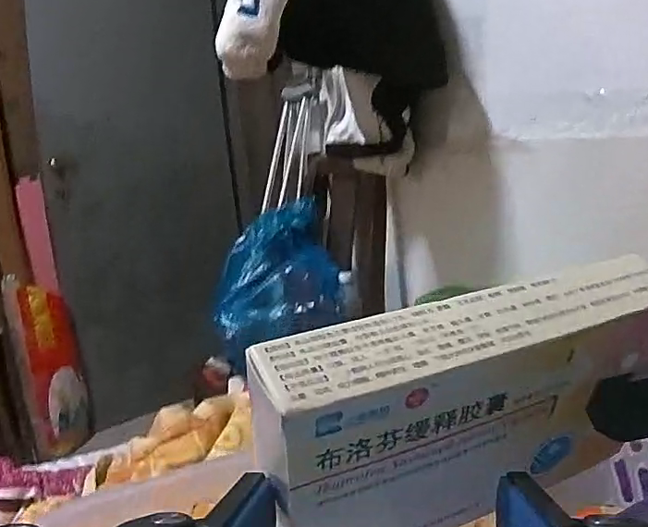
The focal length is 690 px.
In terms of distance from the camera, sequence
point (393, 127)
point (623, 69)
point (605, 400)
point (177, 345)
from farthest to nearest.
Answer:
point (177, 345) → point (393, 127) → point (623, 69) → point (605, 400)

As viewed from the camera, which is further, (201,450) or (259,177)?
(259,177)

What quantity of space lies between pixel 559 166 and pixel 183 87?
1.78m

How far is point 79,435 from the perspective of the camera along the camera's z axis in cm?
232.5

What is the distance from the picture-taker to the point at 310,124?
69.24 inches

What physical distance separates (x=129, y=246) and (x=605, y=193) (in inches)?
74.22

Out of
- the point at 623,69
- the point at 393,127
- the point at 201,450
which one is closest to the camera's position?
the point at 623,69

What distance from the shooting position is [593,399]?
164 mm

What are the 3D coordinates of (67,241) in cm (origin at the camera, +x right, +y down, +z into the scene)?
(-93.9, -9.2, 239.3)

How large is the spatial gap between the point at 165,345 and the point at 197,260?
349mm

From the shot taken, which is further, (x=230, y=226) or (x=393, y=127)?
(x=230, y=226)

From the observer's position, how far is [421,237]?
1.55 m

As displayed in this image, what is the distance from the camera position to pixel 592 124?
1.04 metres

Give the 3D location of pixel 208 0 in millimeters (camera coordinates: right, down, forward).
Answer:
(-461, -1030, 2528)

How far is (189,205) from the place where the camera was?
2.61m

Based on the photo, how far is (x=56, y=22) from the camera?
2.27 meters

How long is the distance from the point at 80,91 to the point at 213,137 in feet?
1.81

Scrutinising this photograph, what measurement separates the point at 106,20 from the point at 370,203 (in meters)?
1.39

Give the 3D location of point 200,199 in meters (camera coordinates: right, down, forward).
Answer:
(-0.479, -0.251, 2.628)

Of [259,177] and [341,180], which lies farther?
[259,177]

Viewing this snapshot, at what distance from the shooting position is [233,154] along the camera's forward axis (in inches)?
105.52

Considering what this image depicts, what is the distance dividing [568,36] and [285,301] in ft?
2.74

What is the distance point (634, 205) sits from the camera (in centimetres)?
98.5
